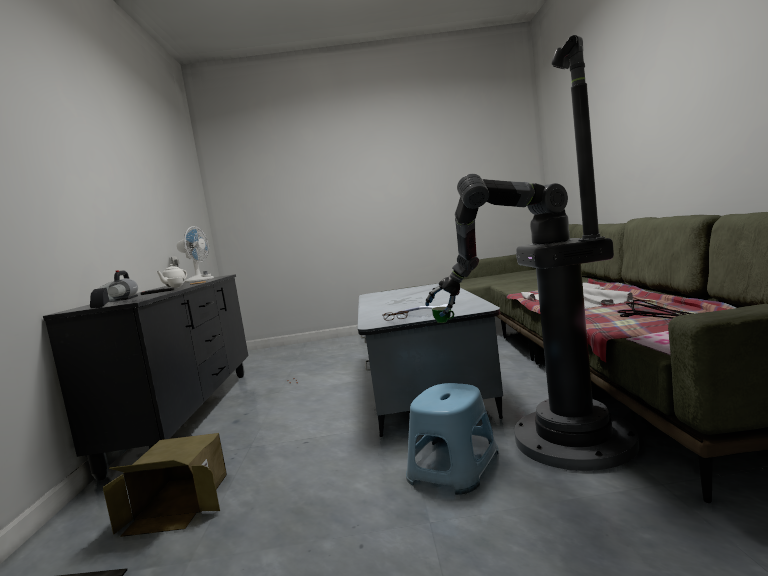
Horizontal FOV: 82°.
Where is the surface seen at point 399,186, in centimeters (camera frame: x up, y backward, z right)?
(100.6, -440.2, 15.4)

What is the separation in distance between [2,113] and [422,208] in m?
3.239

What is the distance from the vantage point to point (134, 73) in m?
3.204

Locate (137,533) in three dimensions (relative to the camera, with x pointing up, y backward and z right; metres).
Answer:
(-0.908, -1.642, -0.911)

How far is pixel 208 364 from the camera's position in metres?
2.726

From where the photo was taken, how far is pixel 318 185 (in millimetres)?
4362

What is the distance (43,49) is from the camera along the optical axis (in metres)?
2.240

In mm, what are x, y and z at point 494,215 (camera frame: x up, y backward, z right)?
(732, -4482, 1115)

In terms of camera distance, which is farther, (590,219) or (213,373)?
(213,373)

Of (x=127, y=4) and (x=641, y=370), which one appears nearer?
(x=641, y=370)

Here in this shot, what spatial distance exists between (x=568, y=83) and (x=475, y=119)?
2.982ft

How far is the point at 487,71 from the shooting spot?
432.1 centimetres

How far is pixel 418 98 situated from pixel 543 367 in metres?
2.867

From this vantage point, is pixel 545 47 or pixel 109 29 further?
pixel 545 47

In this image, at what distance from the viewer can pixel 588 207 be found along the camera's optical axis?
158.2 centimetres

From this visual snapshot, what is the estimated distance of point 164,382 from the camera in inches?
84.36

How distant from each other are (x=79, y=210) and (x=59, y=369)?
0.859 metres

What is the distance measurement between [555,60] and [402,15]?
9.080ft

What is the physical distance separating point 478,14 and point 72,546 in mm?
4607

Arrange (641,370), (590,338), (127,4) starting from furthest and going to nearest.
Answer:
(127,4) → (590,338) → (641,370)

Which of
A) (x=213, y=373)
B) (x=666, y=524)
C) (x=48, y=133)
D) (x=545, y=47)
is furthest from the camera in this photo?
(x=545, y=47)

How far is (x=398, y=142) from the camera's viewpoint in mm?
4354

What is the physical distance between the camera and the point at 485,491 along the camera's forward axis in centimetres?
161.0
